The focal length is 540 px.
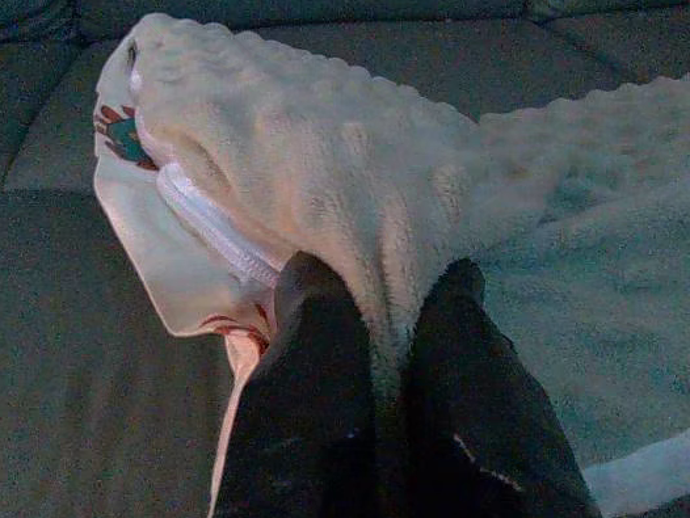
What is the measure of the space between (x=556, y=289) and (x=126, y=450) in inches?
7.73

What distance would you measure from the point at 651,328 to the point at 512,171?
4.6 cm

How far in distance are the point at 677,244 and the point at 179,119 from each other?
0.382 ft

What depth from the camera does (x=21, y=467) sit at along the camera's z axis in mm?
219

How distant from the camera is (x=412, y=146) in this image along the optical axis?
0.11 metres

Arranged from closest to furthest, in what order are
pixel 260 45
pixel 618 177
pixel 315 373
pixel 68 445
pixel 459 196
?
pixel 315 373 → pixel 459 196 → pixel 618 177 → pixel 260 45 → pixel 68 445

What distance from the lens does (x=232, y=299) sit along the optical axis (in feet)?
0.42

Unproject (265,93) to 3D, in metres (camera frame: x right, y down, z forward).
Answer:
(-0.020, -0.042, 0.134)

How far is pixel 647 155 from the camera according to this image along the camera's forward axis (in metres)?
0.15

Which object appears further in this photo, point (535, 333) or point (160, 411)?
point (160, 411)

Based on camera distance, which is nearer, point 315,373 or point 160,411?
point 315,373

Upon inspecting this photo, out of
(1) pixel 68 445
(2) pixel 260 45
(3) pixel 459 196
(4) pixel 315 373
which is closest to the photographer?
(4) pixel 315 373

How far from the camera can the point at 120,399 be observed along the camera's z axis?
243 millimetres

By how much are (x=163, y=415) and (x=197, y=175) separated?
0.15 metres

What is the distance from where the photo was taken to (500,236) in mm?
100

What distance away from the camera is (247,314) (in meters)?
0.13

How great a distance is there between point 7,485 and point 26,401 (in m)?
0.04

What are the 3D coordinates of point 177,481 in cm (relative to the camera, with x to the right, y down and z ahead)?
(-6.9, 9.2, 22.0)

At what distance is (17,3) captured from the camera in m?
0.55

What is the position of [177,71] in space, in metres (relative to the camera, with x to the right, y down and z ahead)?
(-0.052, -0.058, 0.162)

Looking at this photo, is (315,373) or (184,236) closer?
(315,373)

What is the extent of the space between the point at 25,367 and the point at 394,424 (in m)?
0.24

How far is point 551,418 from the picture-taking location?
0.208ft
